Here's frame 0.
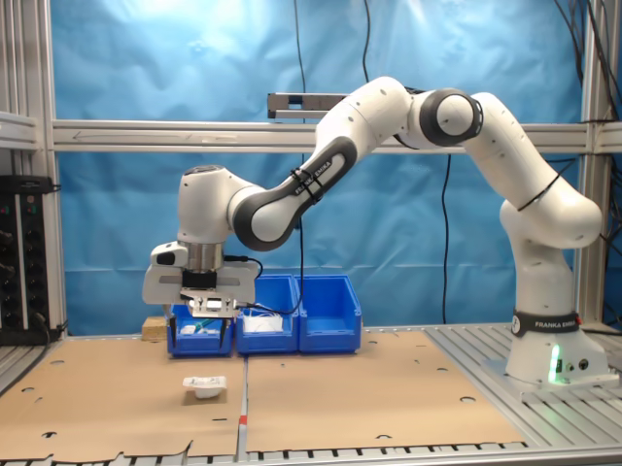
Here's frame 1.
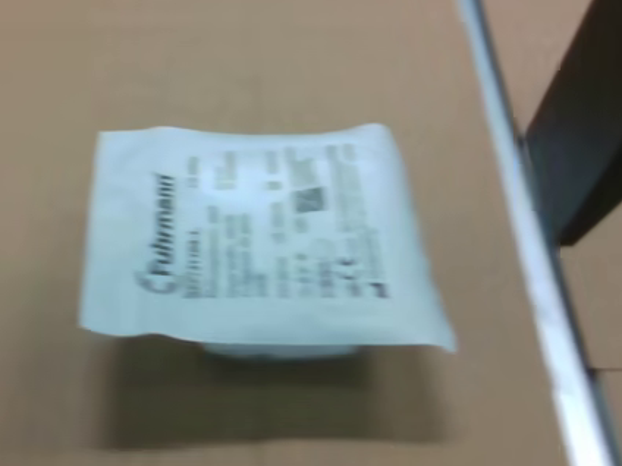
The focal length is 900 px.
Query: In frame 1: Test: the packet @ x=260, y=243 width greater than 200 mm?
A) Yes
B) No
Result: B) No
